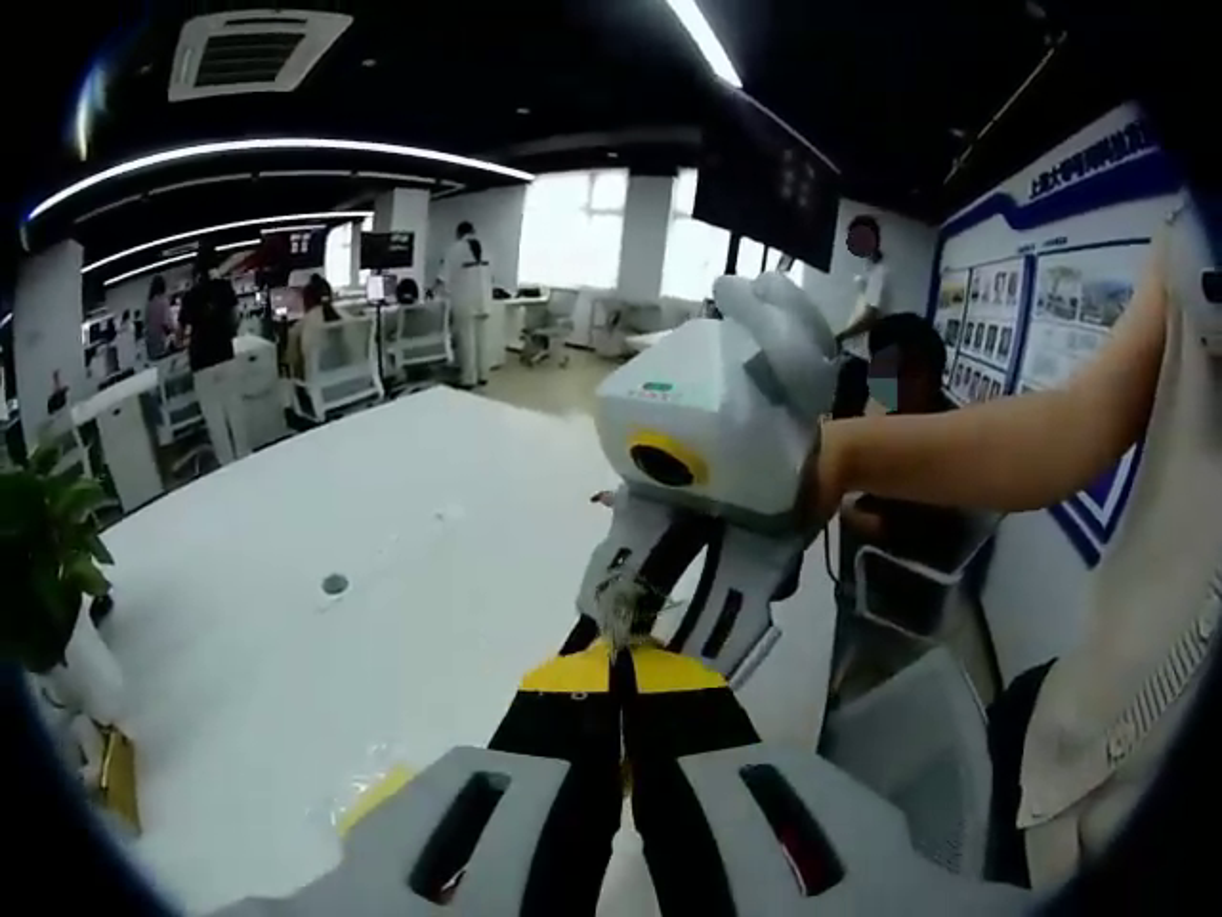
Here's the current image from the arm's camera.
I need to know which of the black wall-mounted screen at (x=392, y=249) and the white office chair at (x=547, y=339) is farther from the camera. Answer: the white office chair
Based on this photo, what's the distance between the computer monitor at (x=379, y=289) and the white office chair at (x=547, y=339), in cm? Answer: 216.7cm
